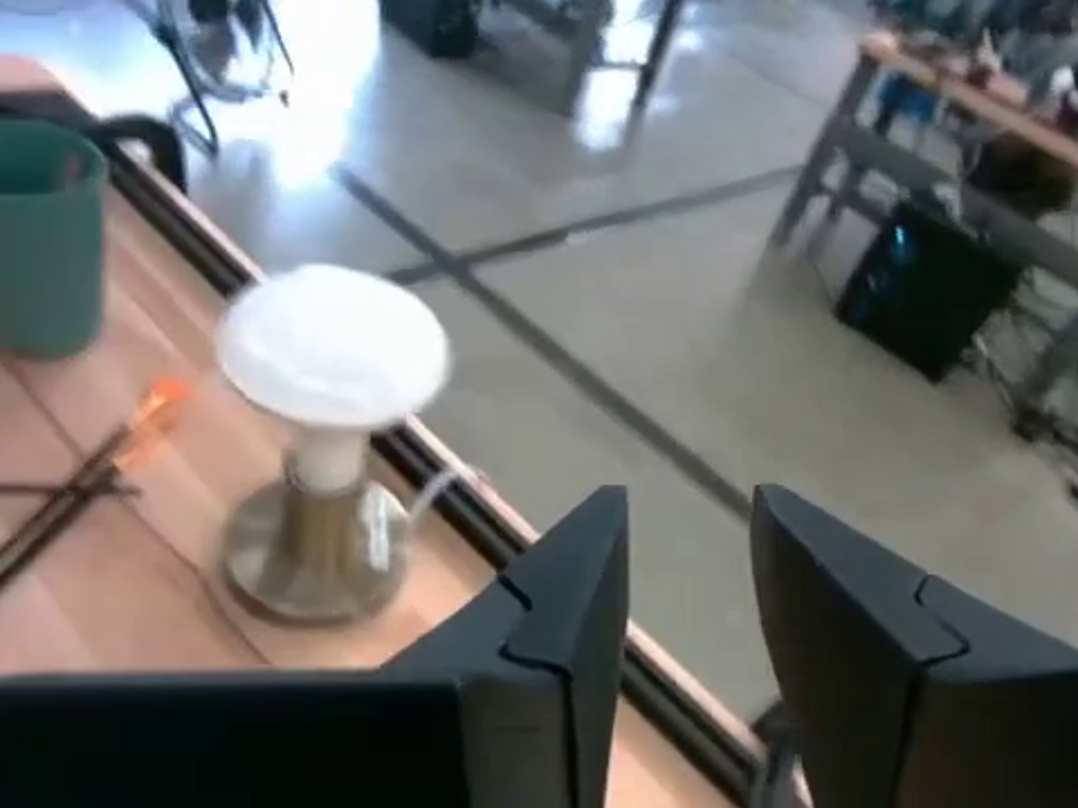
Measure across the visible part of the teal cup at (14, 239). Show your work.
True span ≈ 13.6 cm
Endpoints: (14, 120), (14, 353)
Apparent span = 353 - 120 = 233 px
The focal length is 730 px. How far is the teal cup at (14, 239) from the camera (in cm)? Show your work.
Distance = focal length · true span / apparent span = 730 · 13.6 / 233 = 42.6 cm
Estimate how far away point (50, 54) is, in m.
2.292
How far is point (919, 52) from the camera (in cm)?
248.8
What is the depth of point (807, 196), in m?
2.859
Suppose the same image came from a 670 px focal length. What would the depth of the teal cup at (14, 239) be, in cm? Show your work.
Distance = focal length · true span / apparent span = 670 · 13.6 / 233 = 39.1 cm
